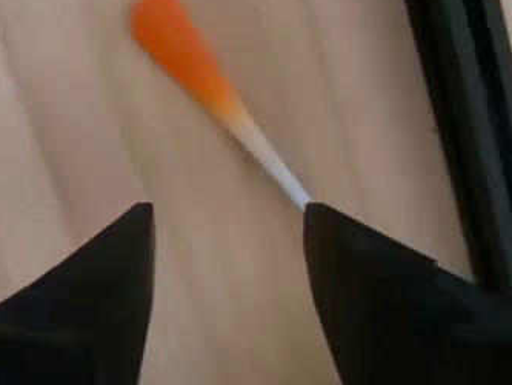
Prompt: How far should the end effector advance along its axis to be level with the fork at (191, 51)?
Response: 0.067 metres

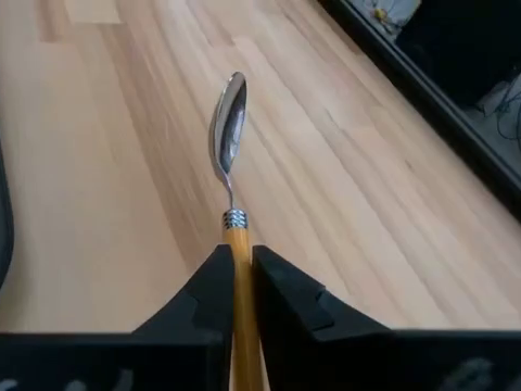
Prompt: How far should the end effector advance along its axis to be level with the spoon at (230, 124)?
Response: 0.040 metres

